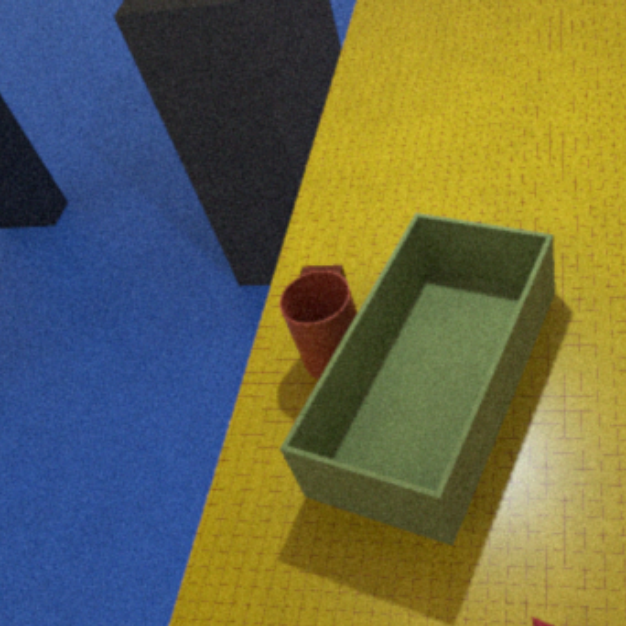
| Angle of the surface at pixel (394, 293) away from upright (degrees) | 0 |
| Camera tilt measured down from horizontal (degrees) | 46 |
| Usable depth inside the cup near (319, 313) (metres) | 0.08 |
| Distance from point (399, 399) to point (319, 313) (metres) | 0.12 |
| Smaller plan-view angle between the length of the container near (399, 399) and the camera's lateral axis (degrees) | 62 |
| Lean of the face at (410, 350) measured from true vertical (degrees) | 90 |
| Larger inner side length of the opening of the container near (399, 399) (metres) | 0.26 |
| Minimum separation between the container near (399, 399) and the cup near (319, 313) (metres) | 0.01 |
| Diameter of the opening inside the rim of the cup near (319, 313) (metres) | 0.06 |
